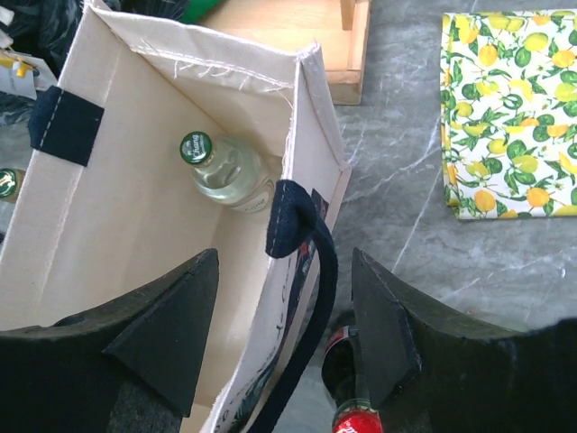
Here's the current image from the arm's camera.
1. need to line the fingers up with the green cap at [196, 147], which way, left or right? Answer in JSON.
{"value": "left"}
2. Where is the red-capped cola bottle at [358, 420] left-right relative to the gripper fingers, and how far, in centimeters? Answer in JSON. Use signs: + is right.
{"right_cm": 3.4}
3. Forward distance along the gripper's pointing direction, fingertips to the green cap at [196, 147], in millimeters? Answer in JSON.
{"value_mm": 133}
